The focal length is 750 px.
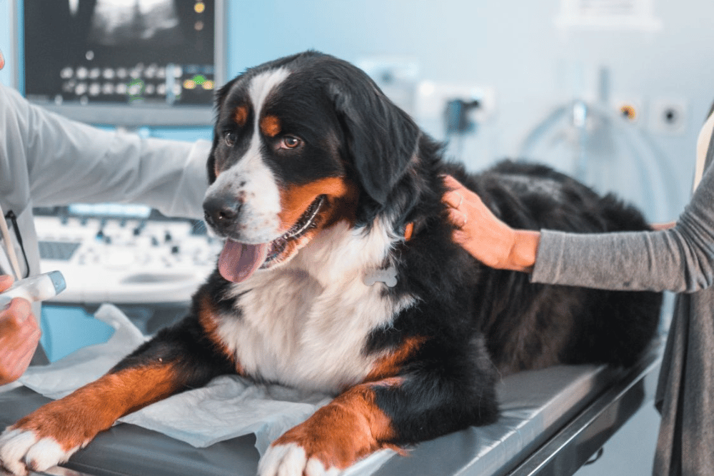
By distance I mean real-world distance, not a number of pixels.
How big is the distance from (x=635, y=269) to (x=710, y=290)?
0.17m

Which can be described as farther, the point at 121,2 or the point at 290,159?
the point at 121,2

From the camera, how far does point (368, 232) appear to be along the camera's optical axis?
1.25 m

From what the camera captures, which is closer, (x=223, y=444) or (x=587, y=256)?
(x=223, y=444)

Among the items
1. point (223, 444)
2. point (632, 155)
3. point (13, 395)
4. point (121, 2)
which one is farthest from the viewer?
point (632, 155)

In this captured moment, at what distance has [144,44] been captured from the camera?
2.42 m

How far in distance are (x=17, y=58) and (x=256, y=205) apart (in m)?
1.70

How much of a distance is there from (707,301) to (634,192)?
64.3 inches

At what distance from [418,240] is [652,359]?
0.81m

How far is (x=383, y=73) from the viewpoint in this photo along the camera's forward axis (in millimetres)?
3230

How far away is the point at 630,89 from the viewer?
2887 mm

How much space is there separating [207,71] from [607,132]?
1.57 metres

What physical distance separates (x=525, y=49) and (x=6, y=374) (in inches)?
99.9

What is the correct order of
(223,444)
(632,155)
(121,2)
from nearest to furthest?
(223,444)
(121,2)
(632,155)

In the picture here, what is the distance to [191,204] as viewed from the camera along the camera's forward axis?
1.90 metres

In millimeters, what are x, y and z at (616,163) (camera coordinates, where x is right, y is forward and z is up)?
(1033, 2969, 296)

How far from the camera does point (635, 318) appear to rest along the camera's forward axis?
5.63 ft

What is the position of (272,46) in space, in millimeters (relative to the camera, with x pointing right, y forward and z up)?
(-382, 3363, 866)

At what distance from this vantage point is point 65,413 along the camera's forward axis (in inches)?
42.0

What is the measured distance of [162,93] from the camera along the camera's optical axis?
8.05 feet

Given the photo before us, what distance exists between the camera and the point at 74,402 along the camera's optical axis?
1.10 m

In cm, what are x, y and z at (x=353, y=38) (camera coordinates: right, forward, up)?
(-2, 328, 88)

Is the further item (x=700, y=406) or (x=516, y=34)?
(x=516, y=34)
